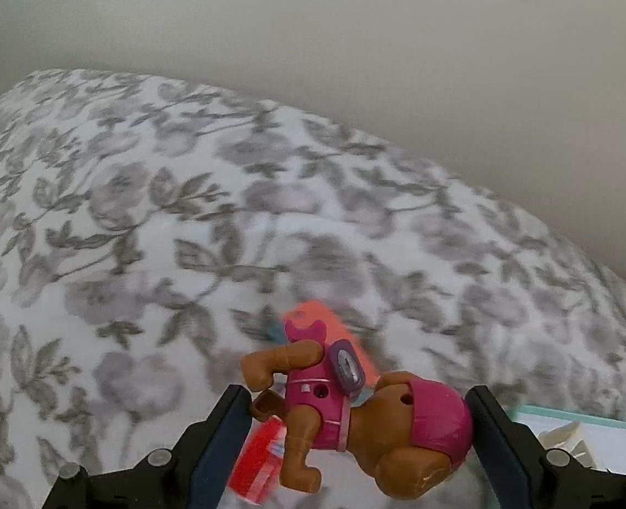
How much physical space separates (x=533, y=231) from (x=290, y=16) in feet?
1.228

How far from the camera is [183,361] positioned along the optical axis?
7.95 inches

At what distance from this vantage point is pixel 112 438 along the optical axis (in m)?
0.164

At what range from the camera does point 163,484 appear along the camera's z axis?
59mm

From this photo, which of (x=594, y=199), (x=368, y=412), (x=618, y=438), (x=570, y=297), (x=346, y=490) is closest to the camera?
(x=368, y=412)

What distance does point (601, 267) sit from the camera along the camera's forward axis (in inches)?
12.93

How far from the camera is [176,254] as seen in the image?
0.245 meters

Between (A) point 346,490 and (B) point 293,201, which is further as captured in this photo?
(B) point 293,201

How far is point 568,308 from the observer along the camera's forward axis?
277 millimetres

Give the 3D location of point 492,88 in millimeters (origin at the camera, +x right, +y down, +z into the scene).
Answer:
(185, -190, 298)

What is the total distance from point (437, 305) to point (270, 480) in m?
0.171

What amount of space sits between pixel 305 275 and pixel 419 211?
13.6 centimetres

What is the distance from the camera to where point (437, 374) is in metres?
0.217

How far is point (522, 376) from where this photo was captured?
22.6cm

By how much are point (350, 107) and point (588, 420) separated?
408mm

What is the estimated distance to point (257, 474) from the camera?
15.1 centimetres

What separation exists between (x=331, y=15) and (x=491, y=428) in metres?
0.391

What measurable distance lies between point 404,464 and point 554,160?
39.8 cm

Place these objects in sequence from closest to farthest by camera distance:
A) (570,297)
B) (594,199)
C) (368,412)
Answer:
(368,412) < (570,297) < (594,199)

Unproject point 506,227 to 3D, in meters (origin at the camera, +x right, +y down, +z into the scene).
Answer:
(0.207, -0.036, 0.323)

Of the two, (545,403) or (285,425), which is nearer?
(285,425)

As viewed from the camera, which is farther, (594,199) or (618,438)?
(594,199)

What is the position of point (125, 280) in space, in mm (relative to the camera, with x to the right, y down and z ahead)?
(-137, 14, 218)
